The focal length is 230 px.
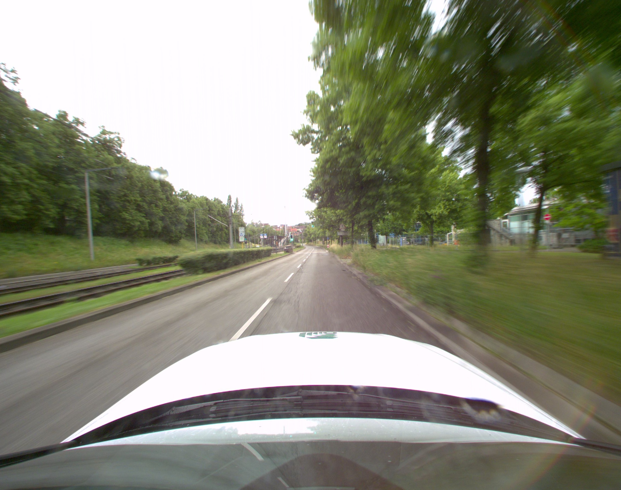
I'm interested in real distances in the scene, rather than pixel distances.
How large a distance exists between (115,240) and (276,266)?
32.7 meters

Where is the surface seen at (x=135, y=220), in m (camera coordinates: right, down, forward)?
(-29.01, -3.70, 37.54)

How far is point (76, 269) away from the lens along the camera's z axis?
908 inches

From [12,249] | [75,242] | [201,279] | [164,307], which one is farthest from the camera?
[75,242]

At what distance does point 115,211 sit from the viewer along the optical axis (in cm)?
3501

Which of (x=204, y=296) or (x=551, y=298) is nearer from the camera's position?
(x=551, y=298)

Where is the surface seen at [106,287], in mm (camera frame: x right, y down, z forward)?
(-9303, 1952, 10374)

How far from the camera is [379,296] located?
6.74 metres

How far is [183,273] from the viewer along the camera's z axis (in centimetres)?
1390

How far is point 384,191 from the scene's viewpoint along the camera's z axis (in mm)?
11635

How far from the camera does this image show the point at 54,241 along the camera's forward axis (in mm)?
25408

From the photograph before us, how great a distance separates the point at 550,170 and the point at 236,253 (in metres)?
21.0

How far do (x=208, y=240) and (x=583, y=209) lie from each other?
76.8 metres

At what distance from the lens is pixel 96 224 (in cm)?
3418

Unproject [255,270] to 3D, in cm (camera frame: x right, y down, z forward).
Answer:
(-376, 168, 1477)

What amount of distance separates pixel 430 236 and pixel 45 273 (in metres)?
40.9

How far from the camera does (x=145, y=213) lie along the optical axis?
45.2 metres

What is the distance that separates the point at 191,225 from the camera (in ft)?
201

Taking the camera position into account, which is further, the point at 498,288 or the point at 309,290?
the point at 309,290

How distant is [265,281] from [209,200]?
7600 cm

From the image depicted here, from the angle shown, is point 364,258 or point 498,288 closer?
point 498,288

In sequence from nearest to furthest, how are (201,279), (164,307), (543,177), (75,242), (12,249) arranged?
(164,307) → (201,279) → (543,177) → (12,249) → (75,242)

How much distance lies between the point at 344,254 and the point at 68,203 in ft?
106
